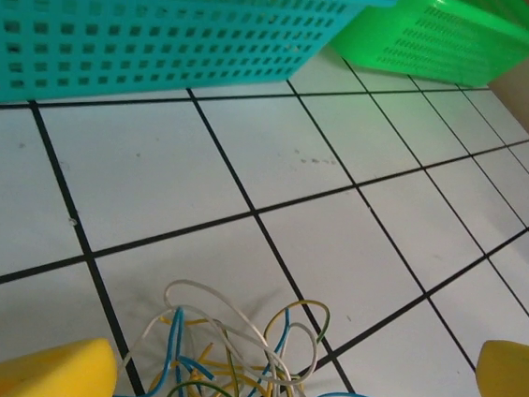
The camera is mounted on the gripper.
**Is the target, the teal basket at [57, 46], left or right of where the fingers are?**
Looks like left.

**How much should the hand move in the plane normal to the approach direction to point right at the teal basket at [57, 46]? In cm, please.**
It's 11.3 cm left and 7.1 cm up.

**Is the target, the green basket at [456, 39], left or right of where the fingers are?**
Looks like right.

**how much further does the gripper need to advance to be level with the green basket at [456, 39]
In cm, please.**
Estimated 34.4 cm.

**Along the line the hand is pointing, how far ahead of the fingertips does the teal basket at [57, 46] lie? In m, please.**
Around 0.126 m forward.

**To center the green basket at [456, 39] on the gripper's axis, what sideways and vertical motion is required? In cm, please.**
Shift 16.4 cm right and 7.4 cm up.

